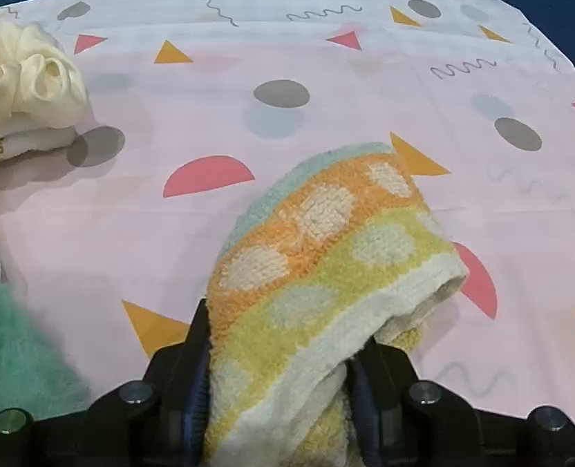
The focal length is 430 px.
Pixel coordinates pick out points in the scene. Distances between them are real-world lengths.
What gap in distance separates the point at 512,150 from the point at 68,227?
0.225m

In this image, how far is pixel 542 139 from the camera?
0.220 meters

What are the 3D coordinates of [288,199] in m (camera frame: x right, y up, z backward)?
(0.000, 0.009, -0.117)

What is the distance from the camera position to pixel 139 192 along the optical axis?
174 mm

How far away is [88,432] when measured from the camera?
0.064 m

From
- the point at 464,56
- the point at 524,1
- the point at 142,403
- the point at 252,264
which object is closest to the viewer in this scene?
the point at 142,403

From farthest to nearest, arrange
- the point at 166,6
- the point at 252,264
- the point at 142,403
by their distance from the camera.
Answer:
the point at 166,6 > the point at 252,264 > the point at 142,403

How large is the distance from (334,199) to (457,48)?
24.4 cm

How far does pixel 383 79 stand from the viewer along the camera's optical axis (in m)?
0.244

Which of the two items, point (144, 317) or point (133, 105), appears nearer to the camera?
point (144, 317)

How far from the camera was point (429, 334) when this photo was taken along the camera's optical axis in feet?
0.458

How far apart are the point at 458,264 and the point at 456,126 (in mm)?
138

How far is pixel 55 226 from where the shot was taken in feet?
0.522

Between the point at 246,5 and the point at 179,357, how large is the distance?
302 mm

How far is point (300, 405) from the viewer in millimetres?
81

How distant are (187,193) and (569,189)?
0.195m

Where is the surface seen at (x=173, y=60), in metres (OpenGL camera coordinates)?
(-0.072, 0.108, -0.246)

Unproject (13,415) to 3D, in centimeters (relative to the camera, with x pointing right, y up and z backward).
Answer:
(-5.3, -3.7, -6.5)

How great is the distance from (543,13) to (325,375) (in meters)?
0.519

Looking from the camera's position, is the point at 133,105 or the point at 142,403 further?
the point at 133,105

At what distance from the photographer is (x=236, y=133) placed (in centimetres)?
20.2

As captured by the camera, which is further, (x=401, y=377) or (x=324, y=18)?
(x=324, y=18)

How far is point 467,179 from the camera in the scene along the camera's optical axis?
0.627ft
